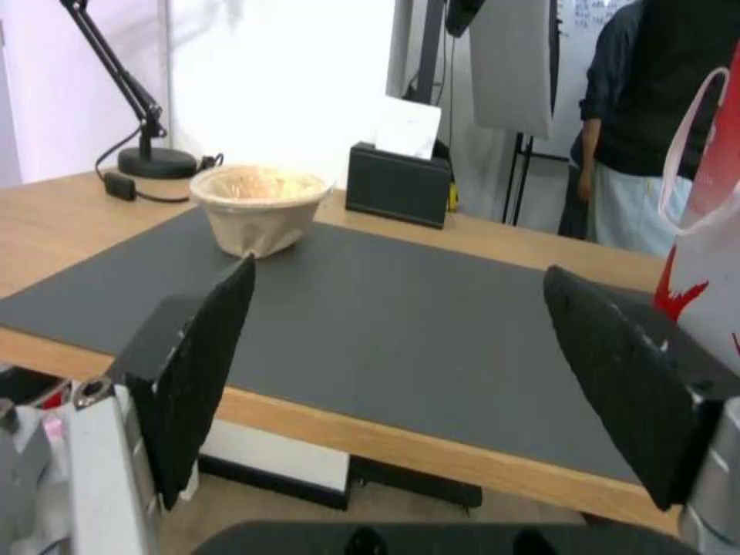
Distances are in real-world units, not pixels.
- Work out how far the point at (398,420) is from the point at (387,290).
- 19.3 centimeters
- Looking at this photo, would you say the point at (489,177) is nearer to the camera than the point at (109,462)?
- no
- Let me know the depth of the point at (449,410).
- 31.3 centimeters
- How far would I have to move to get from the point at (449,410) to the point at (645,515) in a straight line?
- 15.3 centimeters
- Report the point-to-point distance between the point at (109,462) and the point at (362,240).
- 55.2 centimeters
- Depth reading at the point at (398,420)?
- 29.6 centimeters
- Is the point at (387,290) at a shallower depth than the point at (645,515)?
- no
